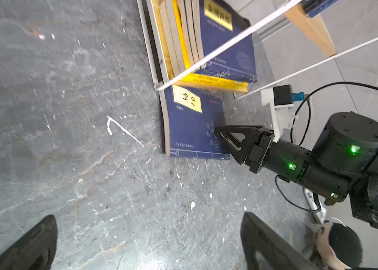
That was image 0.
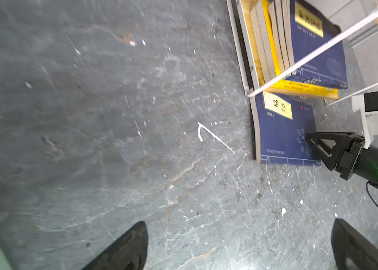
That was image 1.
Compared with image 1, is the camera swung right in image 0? Yes
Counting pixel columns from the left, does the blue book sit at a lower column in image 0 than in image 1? Yes
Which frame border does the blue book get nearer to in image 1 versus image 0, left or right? Right
